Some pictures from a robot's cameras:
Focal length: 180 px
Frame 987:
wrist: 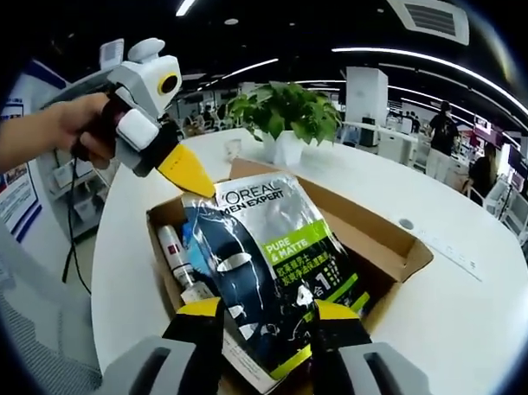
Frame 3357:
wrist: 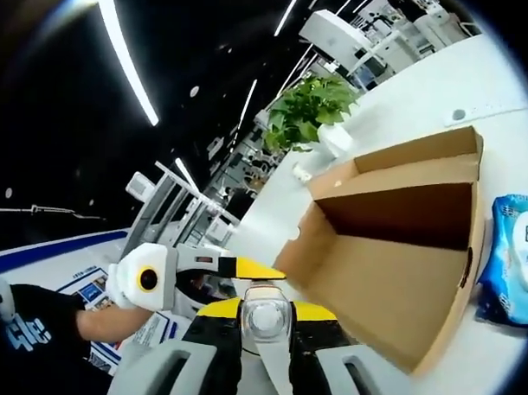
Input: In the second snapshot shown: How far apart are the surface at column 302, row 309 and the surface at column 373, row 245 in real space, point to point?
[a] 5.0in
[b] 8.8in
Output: b
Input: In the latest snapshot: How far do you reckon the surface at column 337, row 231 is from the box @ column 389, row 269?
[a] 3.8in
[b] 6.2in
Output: b
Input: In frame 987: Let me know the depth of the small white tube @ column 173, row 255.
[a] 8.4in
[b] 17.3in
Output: a
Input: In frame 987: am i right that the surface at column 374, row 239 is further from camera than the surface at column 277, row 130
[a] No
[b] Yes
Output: a
